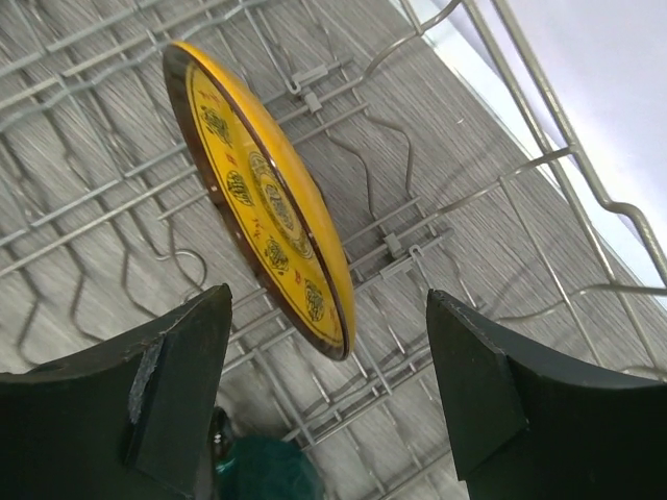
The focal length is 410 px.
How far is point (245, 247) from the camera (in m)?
0.252
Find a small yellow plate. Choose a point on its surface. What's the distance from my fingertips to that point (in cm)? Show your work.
Where the fingertips would meet: pixel (327, 298), depth ≈ 14.9 cm
Small yellow plate: pixel (265, 195), depth ≈ 19.9 cm
Ahead = object depth - fingertip depth = 19.9 - 14.9 = 5.0 cm
Right of the fingertips ≈ -3.1 cm
Down from the fingertips ≈ -4.4 cm
Straight-line distance = sqrt(ahead^2 + right^2 + down^2) = sqrt(5.0^2 + (-3.1)^2 + (-4.4)^2) = 7.3 cm
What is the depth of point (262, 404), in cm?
25.6
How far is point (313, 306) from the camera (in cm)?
21.7
